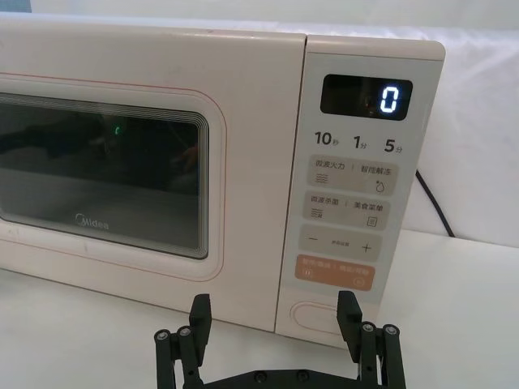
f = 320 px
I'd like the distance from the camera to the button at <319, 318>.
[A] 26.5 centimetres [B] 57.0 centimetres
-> A
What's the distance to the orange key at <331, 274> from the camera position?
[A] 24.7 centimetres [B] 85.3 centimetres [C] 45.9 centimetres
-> A
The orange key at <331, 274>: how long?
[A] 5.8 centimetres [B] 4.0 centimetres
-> A
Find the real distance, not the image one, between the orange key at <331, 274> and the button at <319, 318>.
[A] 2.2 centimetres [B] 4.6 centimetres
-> B
